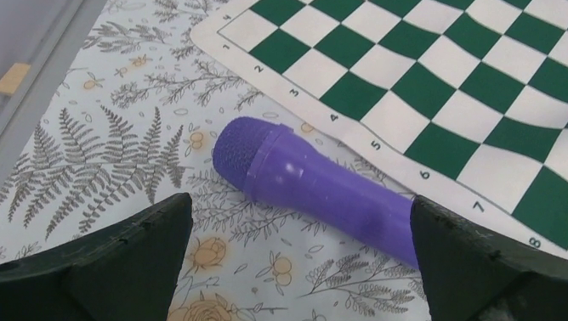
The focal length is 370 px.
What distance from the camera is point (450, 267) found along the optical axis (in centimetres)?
10.6

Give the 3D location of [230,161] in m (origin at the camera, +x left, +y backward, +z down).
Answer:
(0.029, -0.207, 0.001)

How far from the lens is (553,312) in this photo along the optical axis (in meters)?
0.062

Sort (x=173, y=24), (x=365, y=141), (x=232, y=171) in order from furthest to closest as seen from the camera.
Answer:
1. (x=173, y=24)
2. (x=365, y=141)
3. (x=232, y=171)

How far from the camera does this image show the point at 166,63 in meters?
0.296

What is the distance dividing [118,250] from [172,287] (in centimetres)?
4.4

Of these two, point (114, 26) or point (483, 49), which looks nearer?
point (483, 49)

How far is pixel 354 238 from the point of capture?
0.202 meters

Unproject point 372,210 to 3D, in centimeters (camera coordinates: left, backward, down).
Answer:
(-4.7, -19.3, 2.6)

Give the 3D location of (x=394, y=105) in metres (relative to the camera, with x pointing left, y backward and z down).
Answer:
(-0.080, -0.259, -0.039)

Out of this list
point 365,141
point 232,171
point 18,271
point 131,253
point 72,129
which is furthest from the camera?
point 72,129

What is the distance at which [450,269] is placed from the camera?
0.106 meters

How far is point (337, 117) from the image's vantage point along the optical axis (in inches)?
10.18

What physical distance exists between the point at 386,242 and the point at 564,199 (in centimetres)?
11.7

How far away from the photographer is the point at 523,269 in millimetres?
73

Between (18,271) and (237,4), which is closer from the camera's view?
(18,271)

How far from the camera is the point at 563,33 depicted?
0.282 meters

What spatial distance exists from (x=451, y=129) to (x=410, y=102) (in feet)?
0.113

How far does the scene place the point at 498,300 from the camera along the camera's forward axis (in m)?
0.080

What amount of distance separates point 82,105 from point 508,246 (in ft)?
0.957

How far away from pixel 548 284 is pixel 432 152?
0.183m

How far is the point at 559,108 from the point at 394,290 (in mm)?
179

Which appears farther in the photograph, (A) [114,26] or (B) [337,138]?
(A) [114,26]
